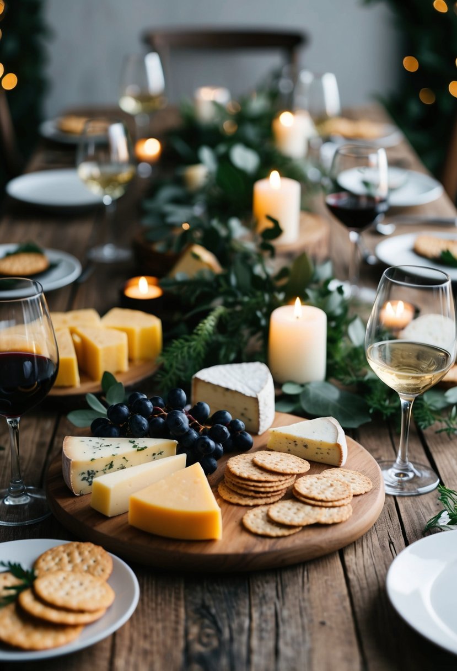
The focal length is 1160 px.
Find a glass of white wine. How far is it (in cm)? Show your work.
Location: (106, 176)
Edges: (103, 118), (111, 262)
Apparent size = sqrt((111 - 103)^2 + (262 - 118)^2) = 144 px
Real size: about 20.7 cm
Distance from the camera = focal length * real size / apparent size = 1160 * 20.7 / 144 = 166.8 cm
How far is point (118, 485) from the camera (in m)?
1.104
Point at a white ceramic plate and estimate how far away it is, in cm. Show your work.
Location: (398, 186)
Edges: (338, 177), (442, 191)
Apparent size = sqrt((442 - 338)^2 + (191 - 177)^2) = 105 px
Real size: about 17.4 cm
Distance from the camera = focal length * real size / apparent size = 1160 * 17.4 / 105 = 192.2 cm
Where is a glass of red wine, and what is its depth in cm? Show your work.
Location: (357, 196)
Edges: (353, 297), (360, 143)
Apparent size = sqrt((360 - 353)^2 + (297 - 143)^2) = 154 px
Real size: about 19.9 cm
Distance from the camera = focal length * real size / apparent size = 1160 * 19.9 / 154 = 149.9 cm
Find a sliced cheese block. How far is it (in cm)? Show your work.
Location: (107, 457)
Edges: (62, 466), (176, 442)
Apparent size = sqrt((176 - 62)^2 + (466 - 442)^2) = 116 px
Real size: about 11.5 cm
Distance from the camera = focal length * real size / apparent size = 1160 * 11.5 / 116 = 115.0 cm
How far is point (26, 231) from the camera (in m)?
1.802
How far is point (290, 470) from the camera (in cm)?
112.6
